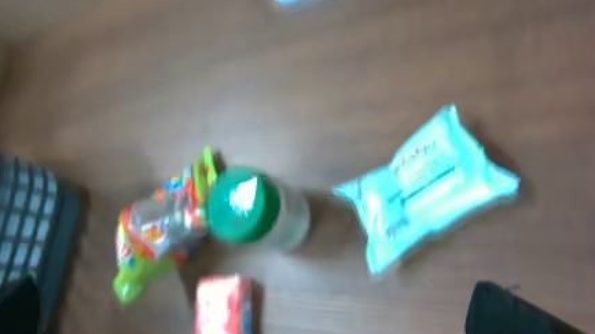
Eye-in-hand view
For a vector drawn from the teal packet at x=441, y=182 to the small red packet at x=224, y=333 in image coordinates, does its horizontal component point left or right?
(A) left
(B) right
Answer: (A) left
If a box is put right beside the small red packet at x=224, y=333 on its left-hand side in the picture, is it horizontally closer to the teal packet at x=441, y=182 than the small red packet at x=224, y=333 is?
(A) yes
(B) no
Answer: (B) no
